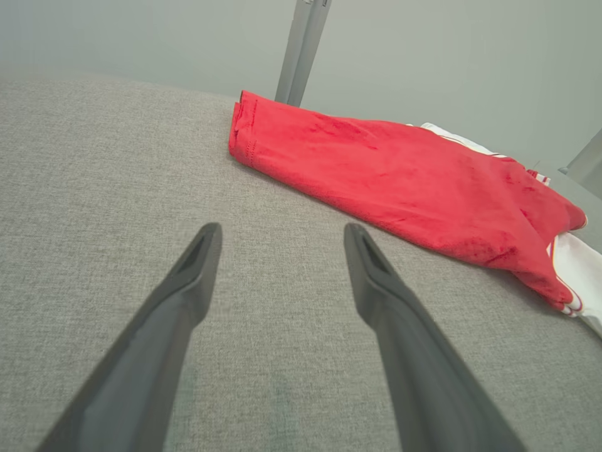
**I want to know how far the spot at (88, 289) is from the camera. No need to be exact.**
6 inches

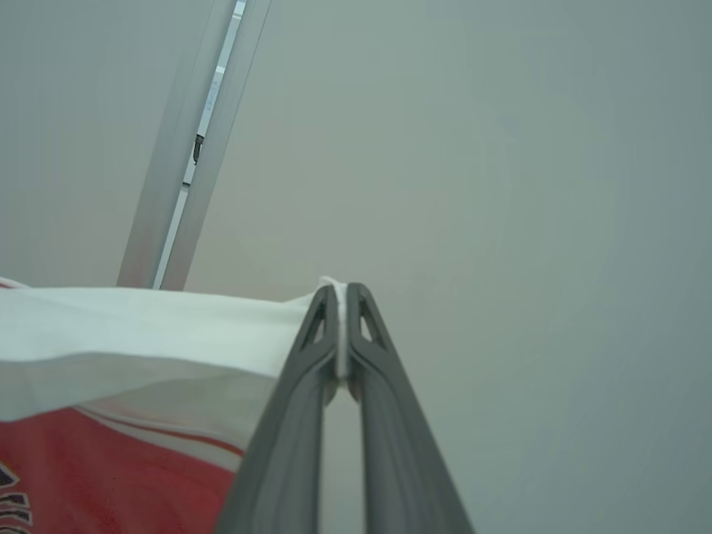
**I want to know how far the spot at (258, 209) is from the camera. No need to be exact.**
15 inches

